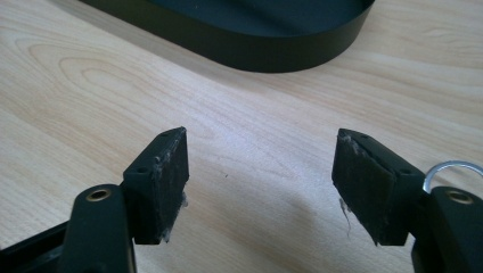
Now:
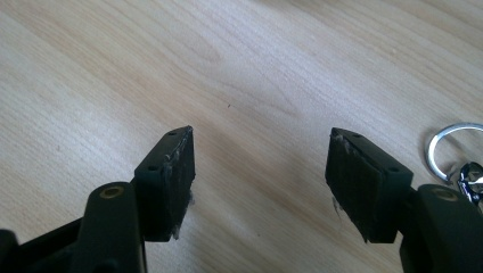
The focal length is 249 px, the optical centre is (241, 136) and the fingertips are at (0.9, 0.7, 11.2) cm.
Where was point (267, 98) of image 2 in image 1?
[260, 164]
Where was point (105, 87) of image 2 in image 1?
[107, 171]
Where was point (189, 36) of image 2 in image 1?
[185, 121]
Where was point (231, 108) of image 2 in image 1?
[229, 178]
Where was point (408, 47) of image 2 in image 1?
[373, 108]
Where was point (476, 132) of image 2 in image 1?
[462, 171]
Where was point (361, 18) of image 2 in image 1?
[328, 91]
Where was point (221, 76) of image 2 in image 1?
[217, 150]
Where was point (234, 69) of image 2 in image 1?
[227, 143]
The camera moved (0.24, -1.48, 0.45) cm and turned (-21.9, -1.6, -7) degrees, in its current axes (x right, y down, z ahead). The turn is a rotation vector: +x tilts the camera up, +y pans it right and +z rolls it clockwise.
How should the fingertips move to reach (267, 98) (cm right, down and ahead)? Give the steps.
Same point in image 1: (260, 164)
Lens distortion: small
Without the rotation = (260, 164) rotated by (21.9, 1.6, 7) degrees = (270, 70)
Shift in y = 70 - 98 = -28 px
Pixels from centre = 70 - 136 = -66 px
Depth = (focal length * move down - pixels from centre * move ahead) / shift = (249 * (-1.48) - (-66) * 0.45) / (-28) = (-368.52 - (-29.7)) / (-28) = -338.82 / (-28) = 12.1 cm
Right of the camera = (x - centre x) * depth / focal length = (267 - 241) * 12.1 / 249 = 1.3 cm
Down from the camera = (y - centre y) * depth / focal length = (98 - 136) * 12.1 / 249 = -1.8 cm
From the fingertips = (right, down, depth) - fingertips = (1.3, -1.8, 12.1) - (0.9, 0.7, 11.2) = (0.4, -2.5, 0.9) cm
Between the fingers? no
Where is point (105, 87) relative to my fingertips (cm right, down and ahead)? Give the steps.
Same point in image 1: (107, 171)
Lens distortion: small
Without the rotation = (107, 171) rotated by (21.9, 1.6, 7) degrees = (114, 58)
Shift in y = 58 - 87 = -29 px
Pixels from centre = 58 - 136 = -78 px
Depth = (focal length * move down - pixels from centre * move ahead) / shift = (249 * (-1.48) - (-78) * 0.45) / (-29) = (-368.52 - (-35.1)) / (-29) = -333.42 / (-29) = 11.5 cm
Right of the camera = (x - centre x) * depth / focal length = (105 - 241) * 11.5 / 249 = -6.3 cm
Down from the camera = (y - centre y) * depth / focal length = (87 - 136) * 11.5 / 249 = -2.3 cm
From the fingertips = (right, down, depth) - fingertips = (-6.3, -2.3, 11.5) - (0.9, 0.7, 11.2) = (-7.2, -3.0, 0.3) cm
Between the fingers? no
